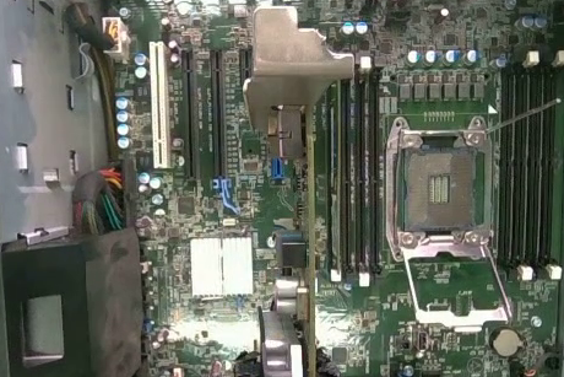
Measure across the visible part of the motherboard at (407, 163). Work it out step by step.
Physical span: about 30.6 cm
Edge pixels: (135, 172), (562, 159)
Span in the image = sqrt((562 - 135)^2 + (172 - 159)^2) = 427 px
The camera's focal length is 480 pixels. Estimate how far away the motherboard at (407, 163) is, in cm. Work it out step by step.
Distance = focal length * physical span / span in the image = 480 * 30.6 / 427 = 34.4 cm
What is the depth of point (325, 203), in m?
0.348
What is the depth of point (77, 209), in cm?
28.3
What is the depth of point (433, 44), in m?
0.338
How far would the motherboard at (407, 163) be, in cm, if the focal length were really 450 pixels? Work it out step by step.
Distance = focal length * physical span / span in the image = 450 * 30.6 / 427 = 32.2 cm
